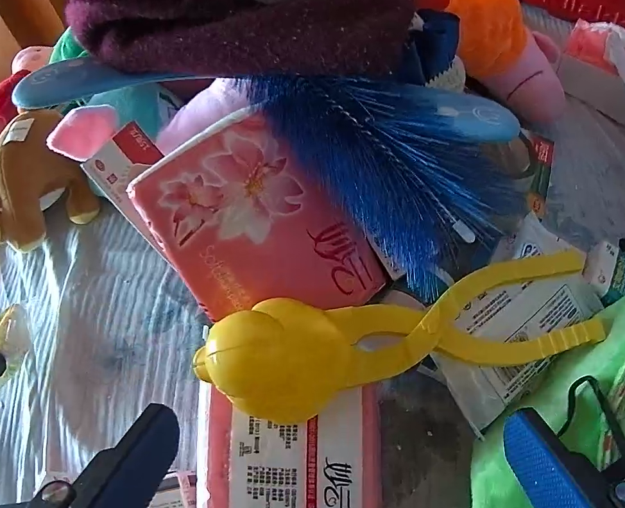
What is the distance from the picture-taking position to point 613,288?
18.1 centimetres

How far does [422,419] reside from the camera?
0.660 feet

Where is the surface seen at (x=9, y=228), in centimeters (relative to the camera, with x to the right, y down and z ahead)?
(-22.4, -2.6, 23.0)

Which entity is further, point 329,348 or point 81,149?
point 81,149

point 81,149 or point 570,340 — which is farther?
point 81,149

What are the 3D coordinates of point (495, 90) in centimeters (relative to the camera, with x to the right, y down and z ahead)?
(13.9, -13.2, 26.9)

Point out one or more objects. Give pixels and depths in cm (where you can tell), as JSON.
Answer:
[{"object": "yellow plastic clamp toy", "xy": [314, 353], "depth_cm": 14.7}, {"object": "pack", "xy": [2, 346]}, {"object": "pink tissue box", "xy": [294, 503], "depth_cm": 14.4}]

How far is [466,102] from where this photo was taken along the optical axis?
165 mm

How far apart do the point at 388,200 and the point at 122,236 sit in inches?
9.05

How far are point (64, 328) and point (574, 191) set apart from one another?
40.9 cm

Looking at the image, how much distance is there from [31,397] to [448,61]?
0.370 meters

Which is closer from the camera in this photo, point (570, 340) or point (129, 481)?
point (129, 481)

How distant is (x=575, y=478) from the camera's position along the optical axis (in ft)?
0.213

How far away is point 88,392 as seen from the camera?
0.238 metres

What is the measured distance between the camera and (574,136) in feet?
0.903

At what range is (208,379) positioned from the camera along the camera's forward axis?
0.476 feet

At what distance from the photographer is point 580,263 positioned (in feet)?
0.582

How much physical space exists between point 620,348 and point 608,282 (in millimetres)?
62
